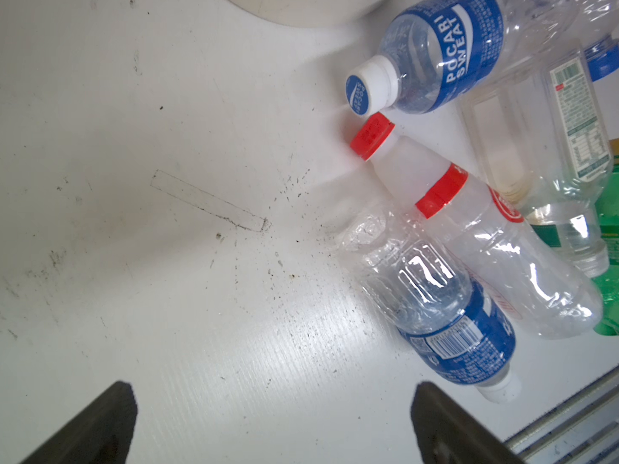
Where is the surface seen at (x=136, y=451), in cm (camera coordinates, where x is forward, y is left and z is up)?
(18.7, 12.3, -14.7)

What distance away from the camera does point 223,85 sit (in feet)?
0.648

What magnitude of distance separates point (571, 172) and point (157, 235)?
0.285 meters

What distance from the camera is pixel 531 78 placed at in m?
0.210

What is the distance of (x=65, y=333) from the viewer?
6.75 inches

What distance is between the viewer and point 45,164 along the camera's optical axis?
166 millimetres

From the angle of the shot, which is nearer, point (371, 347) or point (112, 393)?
point (112, 393)

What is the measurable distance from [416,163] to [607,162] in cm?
13.1

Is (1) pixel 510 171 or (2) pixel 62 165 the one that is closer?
(2) pixel 62 165

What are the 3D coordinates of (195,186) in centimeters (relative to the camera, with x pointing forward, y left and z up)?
(19.4, 8.1, 3.0)

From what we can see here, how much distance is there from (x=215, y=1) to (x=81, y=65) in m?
0.099

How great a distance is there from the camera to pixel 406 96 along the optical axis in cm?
20.0

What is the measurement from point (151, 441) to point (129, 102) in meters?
0.223

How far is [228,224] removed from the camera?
0.202m

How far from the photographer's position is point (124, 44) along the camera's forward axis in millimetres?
178

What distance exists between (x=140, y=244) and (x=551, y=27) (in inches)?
12.14

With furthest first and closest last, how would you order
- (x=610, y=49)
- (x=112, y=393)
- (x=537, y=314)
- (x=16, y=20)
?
(x=610, y=49) → (x=537, y=314) → (x=16, y=20) → (x=112, y=393)

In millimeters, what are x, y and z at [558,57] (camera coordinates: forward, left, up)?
(209, -160, 106)

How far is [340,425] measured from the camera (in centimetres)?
23.3

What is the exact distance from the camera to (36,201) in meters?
0.165

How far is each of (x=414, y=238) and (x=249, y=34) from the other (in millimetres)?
173

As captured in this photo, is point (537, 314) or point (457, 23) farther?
point (537, 314)

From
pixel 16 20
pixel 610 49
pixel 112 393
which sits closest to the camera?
pixel 112 393
